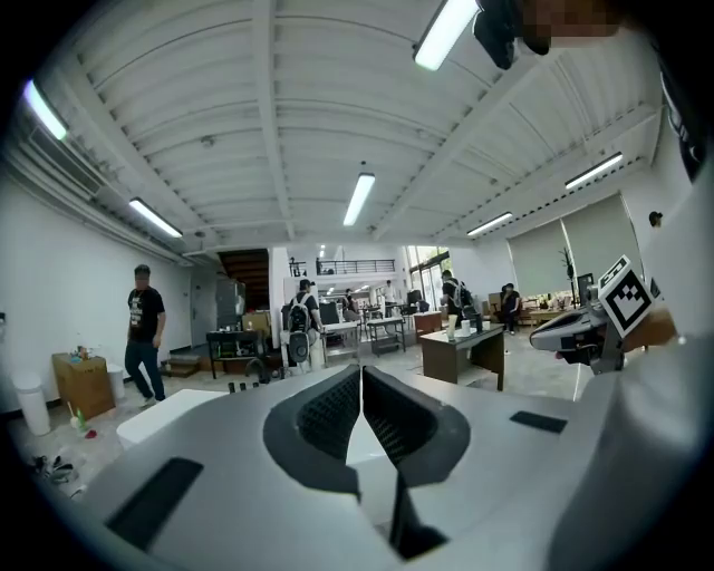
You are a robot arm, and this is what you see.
The camera's distance to the spot at pixel x=416, y=172 comes out to 6.7 feet.
Seen from the camera, of the spot at pixel x=426, y=294 and the spot at pixel x=425, y=355 the further one is the spot at pixel x=426, y=294.
As far as I can tell, the spot at pixel x=489, y=213 is 10.5 feet from the camera.
Relative to the camera, the spot at pixel x=305, y=291 sits at a depth of 8.3 feet.
The scene depth at the spot at pixel x=244, y=276 is 12.9 feet.
